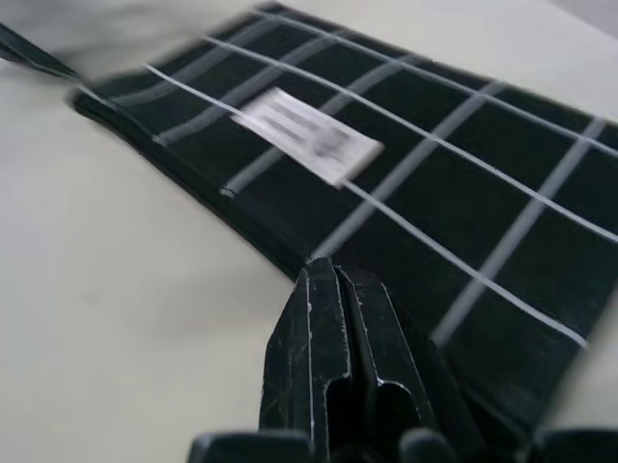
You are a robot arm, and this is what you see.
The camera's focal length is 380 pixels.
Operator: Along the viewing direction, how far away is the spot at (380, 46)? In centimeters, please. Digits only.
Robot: 20
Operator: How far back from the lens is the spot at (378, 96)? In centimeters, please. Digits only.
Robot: 16
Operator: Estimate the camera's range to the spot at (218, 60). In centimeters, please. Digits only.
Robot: 20
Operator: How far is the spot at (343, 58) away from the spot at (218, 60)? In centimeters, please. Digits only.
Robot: 7
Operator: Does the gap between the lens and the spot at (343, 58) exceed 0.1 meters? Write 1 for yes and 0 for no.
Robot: 1
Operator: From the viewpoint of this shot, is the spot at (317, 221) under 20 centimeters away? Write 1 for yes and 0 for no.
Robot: 1
